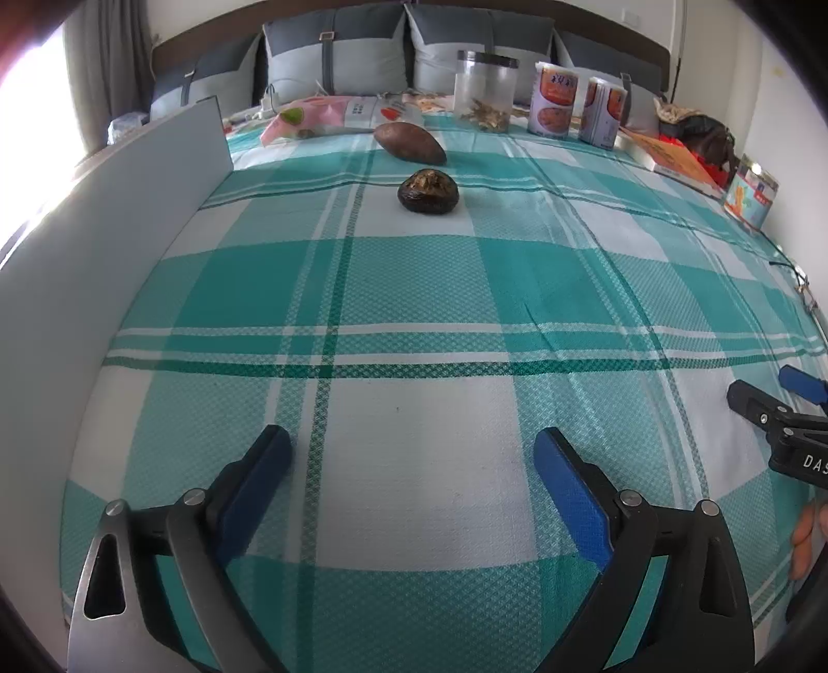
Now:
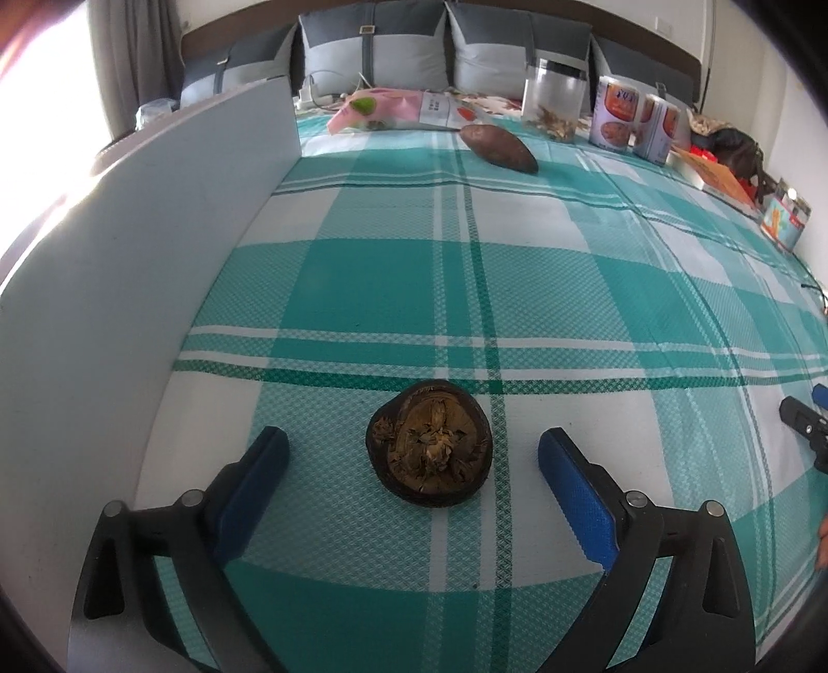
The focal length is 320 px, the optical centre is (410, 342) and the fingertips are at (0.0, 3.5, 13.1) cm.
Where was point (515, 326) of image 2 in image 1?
[360, 314]
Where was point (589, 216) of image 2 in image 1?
[490, 200]
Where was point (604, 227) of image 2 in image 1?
[504, 209]
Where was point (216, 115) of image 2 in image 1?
[152, 140]
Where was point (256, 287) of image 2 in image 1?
[166, 294]
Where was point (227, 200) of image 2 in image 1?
[152, 220]
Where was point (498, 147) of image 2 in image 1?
[406, 143]
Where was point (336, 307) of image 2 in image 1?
[215, 306]
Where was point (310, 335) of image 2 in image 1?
[192, 331]
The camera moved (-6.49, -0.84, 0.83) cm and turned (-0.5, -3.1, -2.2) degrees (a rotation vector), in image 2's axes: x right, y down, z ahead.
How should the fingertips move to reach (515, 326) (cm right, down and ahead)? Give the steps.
Match in image 1: (360, 314)
Lens distortion: small
With the camera's turn undone = (360, 314) rotated by (0.5, 3.1, 2.2) degrees = (379, 310)
Shift in x = 379 - 515 = -136 px
Pixels from centre = 379 - 410 = -31 px
Depth = (focal length · move right - pixels from centre · move ahead) / shift = (320 · (-6.49) - (-31) · 0.83) / (-136) = (-2076.8 - (-25.73)) / (-136) = -2051.07 / (-136) = 15.1 cm
Right of the camera ≈ 5.2 cm
Down from the camera ≈ -0.8 cm
From the fingertips = (right, down, depth) - fingertips = (5.2, -0.8, 15.1) - (0.0, 3.5, 13.1) = (5.2, -4.3, 2.0) cm
Between the fingers? no
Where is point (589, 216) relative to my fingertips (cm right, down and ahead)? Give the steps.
Match in image 1: (490, 200)
Lens distortion: too large to triangulate
Estimated depth ≈ 21.2 cm
Right of the camera ≈ 14.3 cm
Down from the camera ≈ -10.0 cm
From the fingertips = (right, down, depth) - fingertips = (14.3, -10.0, 21.2) - (0.0, 3.5, 13.1) = (14.3, -13.5, 8.1) cm
Between the fingers? no
